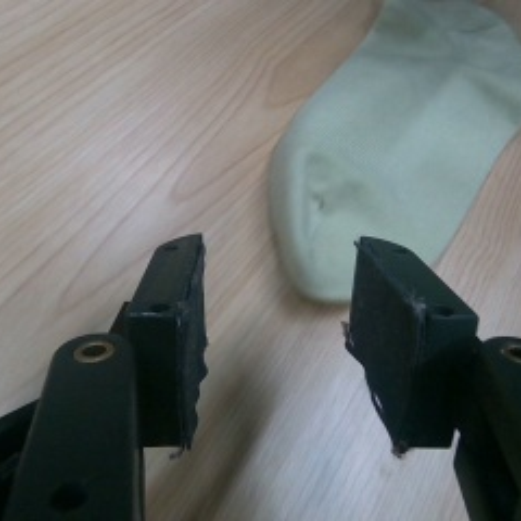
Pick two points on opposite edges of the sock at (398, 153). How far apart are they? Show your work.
Actual size ~ 7.1 cm
Opposite edges: (318, 92), (467, 205)
Size in pixels = sqrt((467 - 318)**2 + (205 - 92)**2) = 187 px
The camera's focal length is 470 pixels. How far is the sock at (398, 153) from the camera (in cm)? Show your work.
Depth = focal length * actual size / size in pixels = 470 * 7.1 / 187 = 17.8 cm
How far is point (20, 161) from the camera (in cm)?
14.8
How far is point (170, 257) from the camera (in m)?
0.091
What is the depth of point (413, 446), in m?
0.078
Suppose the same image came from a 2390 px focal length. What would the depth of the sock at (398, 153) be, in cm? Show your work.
Depth = focal length * actual size / size in pixels = 2390 * 7.1 / 187 = 90.7 cm
